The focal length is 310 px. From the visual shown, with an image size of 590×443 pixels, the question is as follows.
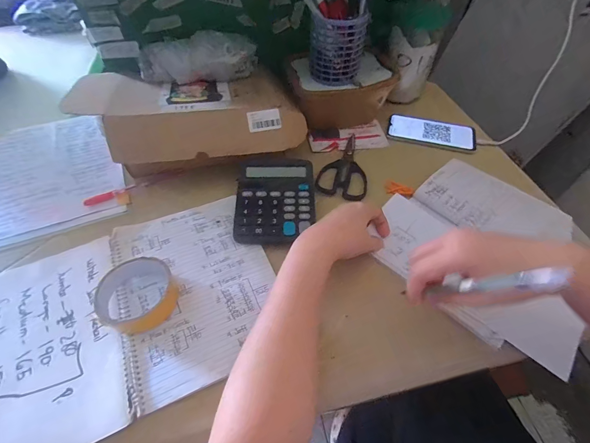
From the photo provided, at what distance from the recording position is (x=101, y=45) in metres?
0.54

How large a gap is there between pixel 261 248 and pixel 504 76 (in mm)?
1071

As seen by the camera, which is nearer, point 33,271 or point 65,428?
point 65,428

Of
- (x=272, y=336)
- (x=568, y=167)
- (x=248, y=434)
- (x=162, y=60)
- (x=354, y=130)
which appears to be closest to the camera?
(x=248, y=434)

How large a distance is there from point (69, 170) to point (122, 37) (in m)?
0.25

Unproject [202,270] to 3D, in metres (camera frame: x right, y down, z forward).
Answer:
(-0.121, 0.064, 0.410)

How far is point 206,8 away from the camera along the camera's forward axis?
0.54 m

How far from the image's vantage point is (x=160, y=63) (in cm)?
52.8

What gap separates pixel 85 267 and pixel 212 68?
0.36 meters

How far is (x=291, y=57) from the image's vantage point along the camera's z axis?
0.57 metres

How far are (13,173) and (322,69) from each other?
1.804ft

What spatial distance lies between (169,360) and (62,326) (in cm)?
14.3

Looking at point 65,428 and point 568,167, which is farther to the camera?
point 568,167

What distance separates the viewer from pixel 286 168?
50.9cm

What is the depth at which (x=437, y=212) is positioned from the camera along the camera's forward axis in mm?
478

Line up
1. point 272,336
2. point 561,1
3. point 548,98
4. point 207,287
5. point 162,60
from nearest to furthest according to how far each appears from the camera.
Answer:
point 272,336
point 207,287
point 162,60
point 561,1
point 548,98

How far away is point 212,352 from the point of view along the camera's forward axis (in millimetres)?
348

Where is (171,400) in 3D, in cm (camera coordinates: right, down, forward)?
(-12.7, 18.3, 32.1)

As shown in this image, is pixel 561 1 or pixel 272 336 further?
pixel 561 1

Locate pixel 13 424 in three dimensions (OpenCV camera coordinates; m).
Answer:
(-0.280, 0.202, 0.311)

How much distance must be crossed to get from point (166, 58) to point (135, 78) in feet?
0.25

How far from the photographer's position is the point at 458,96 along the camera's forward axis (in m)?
1.21

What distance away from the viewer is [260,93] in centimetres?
53.7
